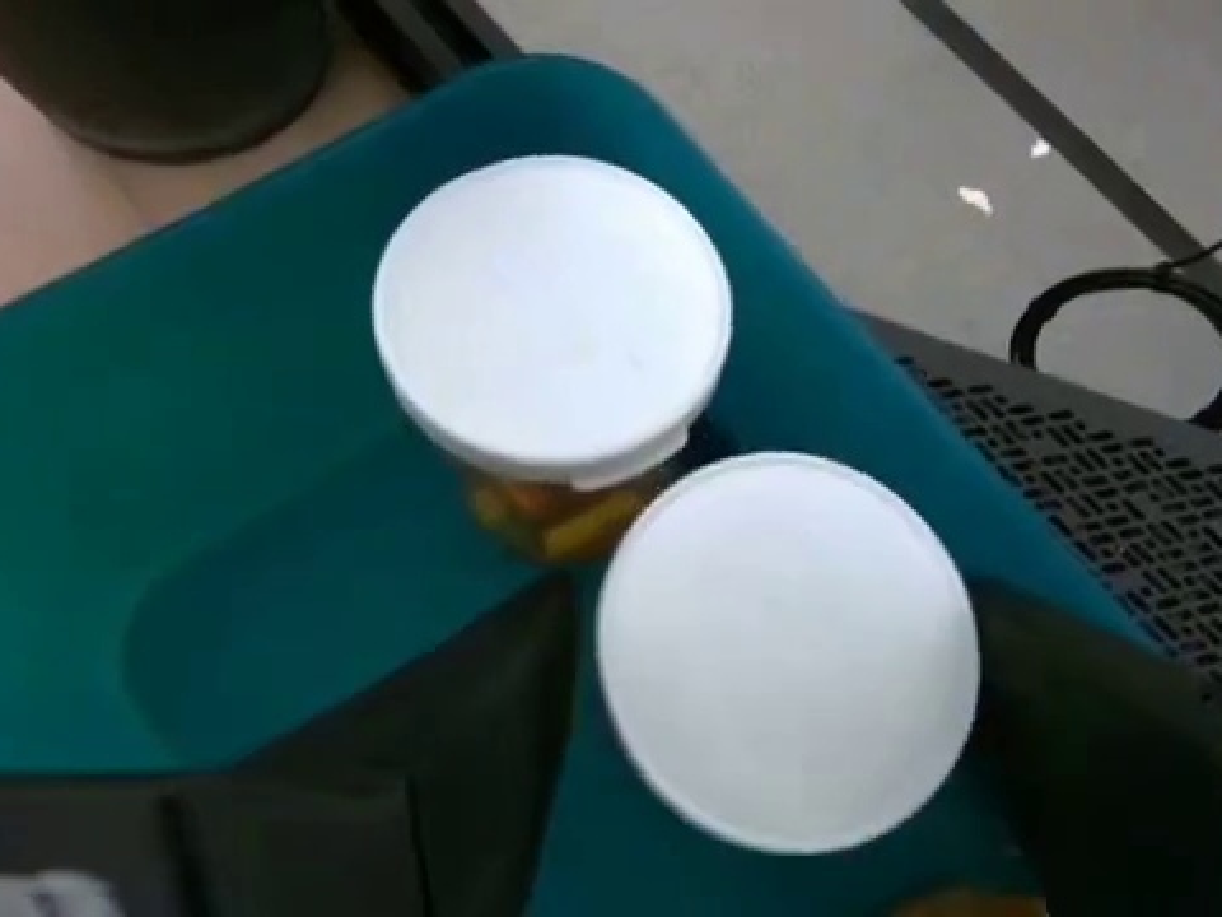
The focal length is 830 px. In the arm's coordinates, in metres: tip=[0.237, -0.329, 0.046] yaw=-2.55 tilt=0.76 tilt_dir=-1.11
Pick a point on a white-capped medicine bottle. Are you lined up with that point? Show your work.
White-capped medicine bottle: at (787, 643)
Spot straight below the gripper: (764, 601)
Offset right in the picture ≈ -0.003 m
Offset up in the picture ≈ -0.010 m
Picture right, in the arm's axes = (cos(yaw), sin(yaw)) = (cos(-2.55), sin(-2.55)) = (-0.830, -0.558)
Picture up, in the arm's axes = (-sin(yaw), cos(yaw)) = (0.558, -0.830)
Move = offset right · picture right + offset up · picture up = -0.003 · (-0.830, -0.558) + (-0.010) · (0.558, -0.830) = (-0.003, 0.010) m
New position = tip + move = (0.237, -0.329) + (-0.003, 0.010) = (0.234, -0.319) m
Length of the move = √((-0.003)² + 0.010²) = 0.010 m
Lined up (within 0.02 m)? 0.010 < 0.02, so yes
